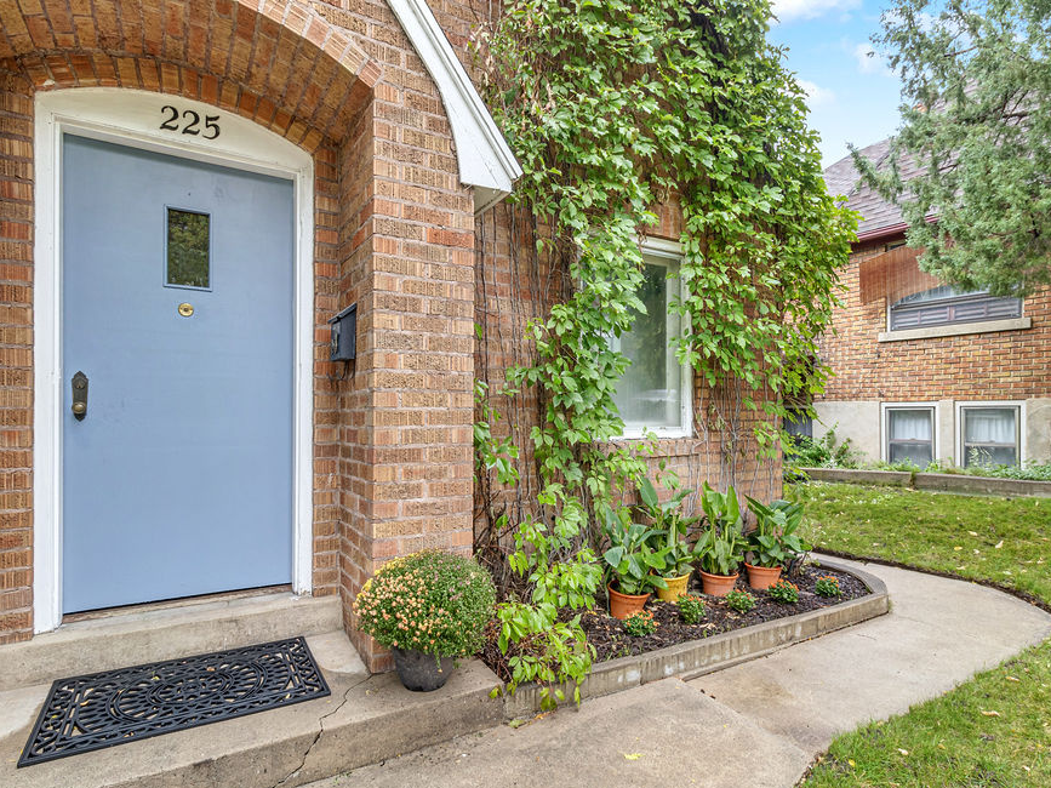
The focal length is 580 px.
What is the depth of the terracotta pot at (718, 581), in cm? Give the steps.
Opposite edges: (698, 574), (738, 578)
Actual size ≈ 27.5 cm
Apparent size = √((738 − 698)² + (578 − 574)²) = 40 px
Depth = focal length × actual size ÷ apparent size = 580 × 27.5 ÷ 40 = 398.8 cm
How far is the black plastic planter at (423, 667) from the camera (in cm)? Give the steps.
Opposite edges: (391, 654), (454, 668)
Actual size ≈ 26.4 cm
Apparent size = √((454 − 391)² + (668 − 654)²) = 65 px
Depth = focal length × actual size ÷ apparent size = 580 × 26.4 ÷ 65 = 235.6 cm
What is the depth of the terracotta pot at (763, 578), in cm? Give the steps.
Opposite edges: (746, 567), (782, 567)
Actual size ≈ 26.1 cm
Apparent size = 782 − 746 = 36 px
Depth = focal length × actual size ÷ apparent size = 580 × 26.1 ÷ 36 = 420.5 cm
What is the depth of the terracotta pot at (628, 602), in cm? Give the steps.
Opposite edges: (608, 596), (649, 596)
Actual size ≈ 24.6 cm
Apparent size = 649 − 608 = 41 px
Depth = focal length × actual size ÷ apparent size = 580 × 24.6 ÷ 41 = 348.0 cm
